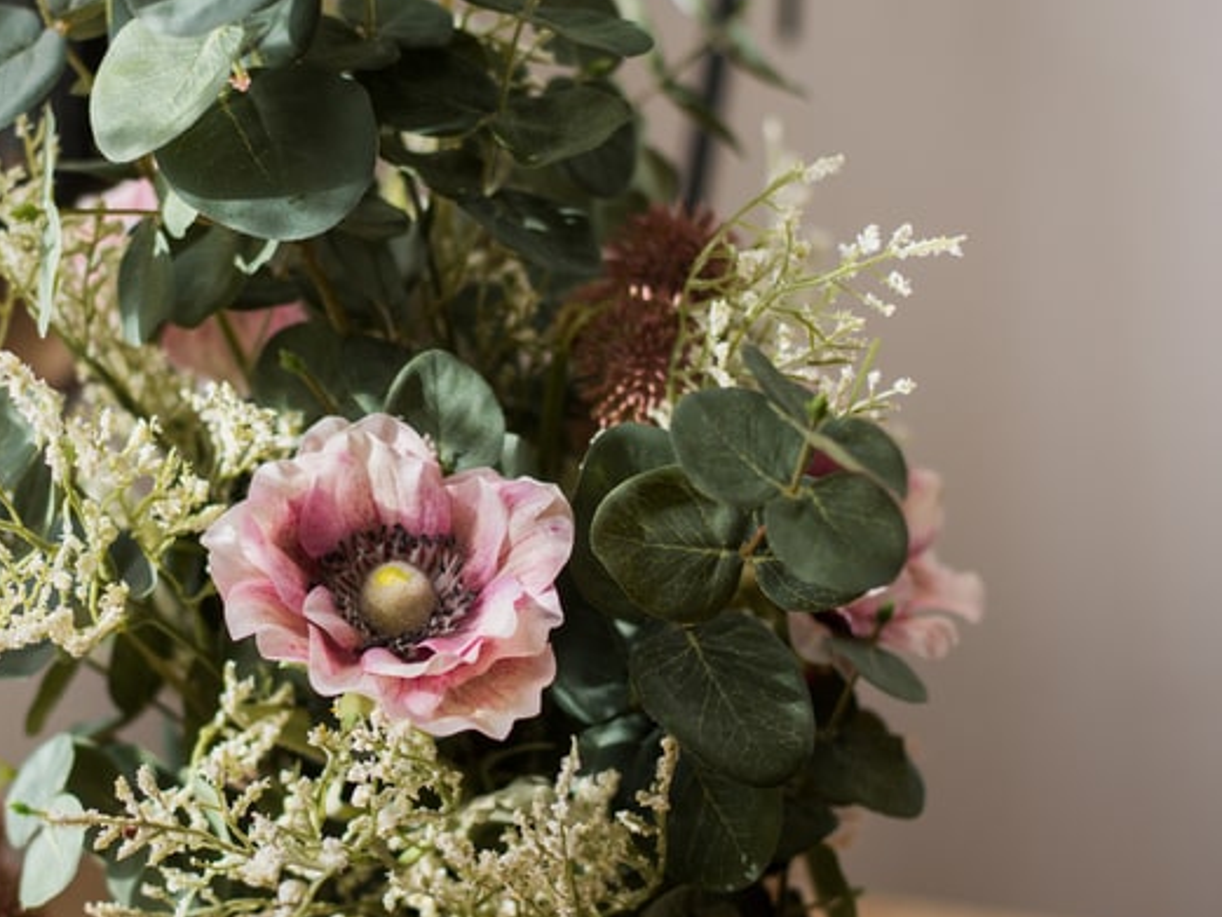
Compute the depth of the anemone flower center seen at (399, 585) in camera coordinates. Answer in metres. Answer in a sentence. Seen from the camera, the anemone flower center seen at (399, 585) lies at a depth of 0.809 metres.
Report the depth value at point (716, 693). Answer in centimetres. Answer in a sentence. Measured from the camera, point (716, 693) is 82.2 centimetres away.
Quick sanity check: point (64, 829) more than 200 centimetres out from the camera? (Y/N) N
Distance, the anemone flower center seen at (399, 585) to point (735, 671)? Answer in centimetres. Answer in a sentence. From the anemone flower center seen at (399, 585) to point (735, 671) it is 8.0 centimetres.
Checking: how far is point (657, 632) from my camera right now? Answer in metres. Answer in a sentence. Point (657, 632) has a depth from the camera of 0.834 metres.
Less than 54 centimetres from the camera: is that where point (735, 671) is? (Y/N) N
